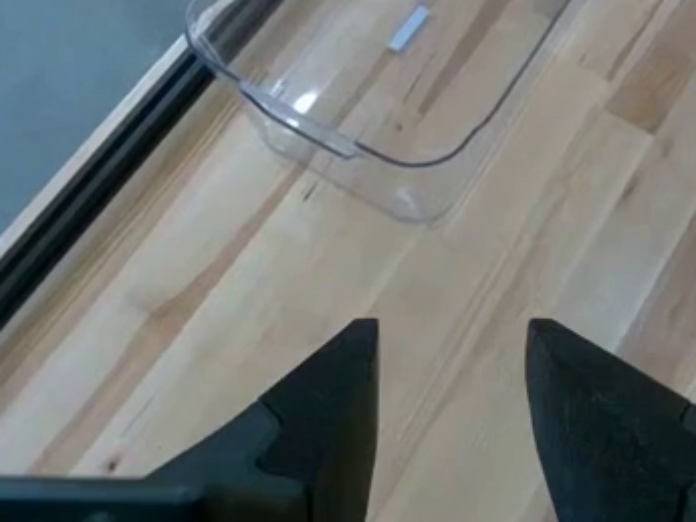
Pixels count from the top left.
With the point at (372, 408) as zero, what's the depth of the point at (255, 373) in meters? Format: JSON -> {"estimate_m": 0.302}
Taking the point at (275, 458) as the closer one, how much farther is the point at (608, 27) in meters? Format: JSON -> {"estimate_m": 0.375}
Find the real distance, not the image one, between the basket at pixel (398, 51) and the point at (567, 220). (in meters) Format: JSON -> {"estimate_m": 0.167}
